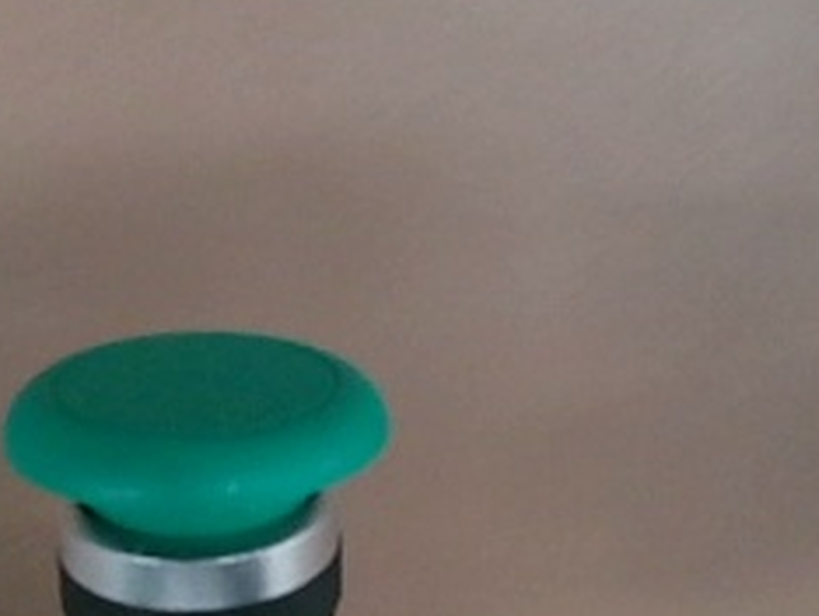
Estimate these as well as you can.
The camera sees the green-capped button at pixel (194, 439) at a depth of 5.2 inches.
The breadth of the green-capped button at pixel (194, 439) is about 1.5 inches.
